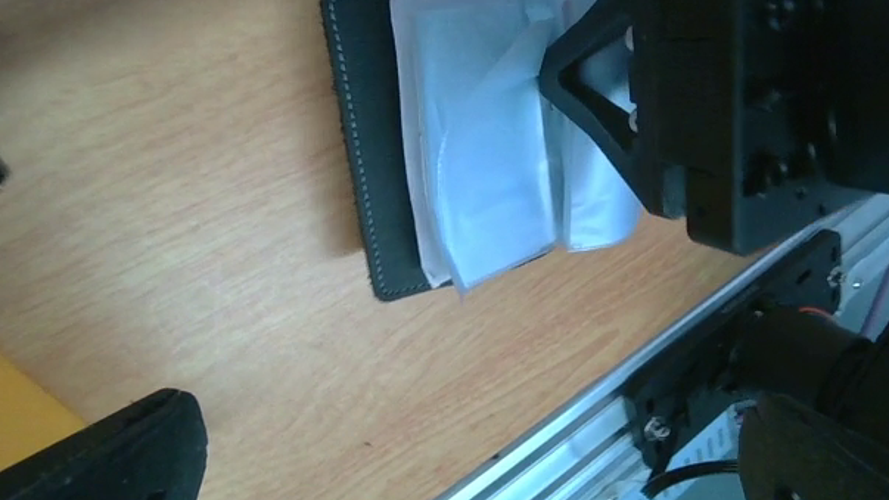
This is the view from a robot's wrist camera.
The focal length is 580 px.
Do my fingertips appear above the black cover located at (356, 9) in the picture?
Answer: no
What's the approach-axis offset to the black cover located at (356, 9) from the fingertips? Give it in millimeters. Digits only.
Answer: 123
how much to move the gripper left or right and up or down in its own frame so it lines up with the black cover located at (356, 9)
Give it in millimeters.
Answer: 38 to the left, 52 up
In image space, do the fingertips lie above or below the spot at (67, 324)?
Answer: below
